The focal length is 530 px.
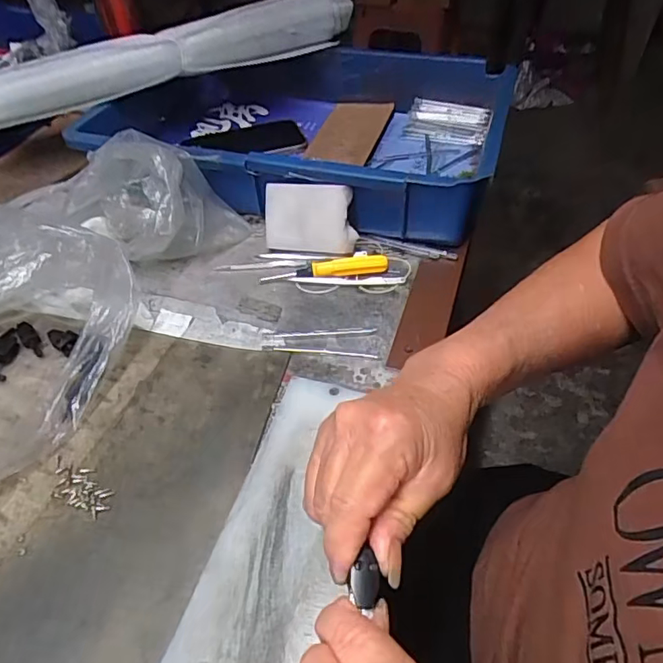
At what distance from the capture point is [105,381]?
1.339 feet

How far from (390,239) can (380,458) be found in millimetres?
318

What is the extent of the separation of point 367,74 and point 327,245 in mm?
300

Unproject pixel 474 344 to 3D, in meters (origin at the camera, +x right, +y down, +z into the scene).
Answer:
(0.081, 0.007, 0.297)

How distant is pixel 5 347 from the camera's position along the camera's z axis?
0.420m

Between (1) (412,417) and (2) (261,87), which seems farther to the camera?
(2) (261,87)

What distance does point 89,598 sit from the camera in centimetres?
29.9

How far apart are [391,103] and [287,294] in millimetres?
333

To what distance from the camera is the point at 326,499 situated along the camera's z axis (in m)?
0.235

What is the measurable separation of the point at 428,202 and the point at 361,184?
0.201ft

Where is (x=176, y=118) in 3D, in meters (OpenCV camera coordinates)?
(-0.191, -0.263, 0.648)

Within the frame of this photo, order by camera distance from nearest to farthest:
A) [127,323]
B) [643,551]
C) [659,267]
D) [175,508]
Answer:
[643,551]
[659,267]
[175,508]
[127,323]

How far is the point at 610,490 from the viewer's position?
23.0 centimetres

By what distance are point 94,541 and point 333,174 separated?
334 mm

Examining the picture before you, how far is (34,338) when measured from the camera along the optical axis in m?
0.429

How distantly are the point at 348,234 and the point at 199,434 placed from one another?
8.57 inches

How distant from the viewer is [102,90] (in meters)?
0.555

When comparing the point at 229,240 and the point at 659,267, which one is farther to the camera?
the point at 229,240

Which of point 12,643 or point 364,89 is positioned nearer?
point 12,643

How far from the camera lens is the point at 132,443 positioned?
1.214ft

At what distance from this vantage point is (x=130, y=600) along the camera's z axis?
299 millimetres

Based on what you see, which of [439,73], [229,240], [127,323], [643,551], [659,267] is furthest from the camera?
[439,73]

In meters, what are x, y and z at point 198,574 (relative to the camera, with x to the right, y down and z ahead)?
(-0.078, 0.142, 0.308)
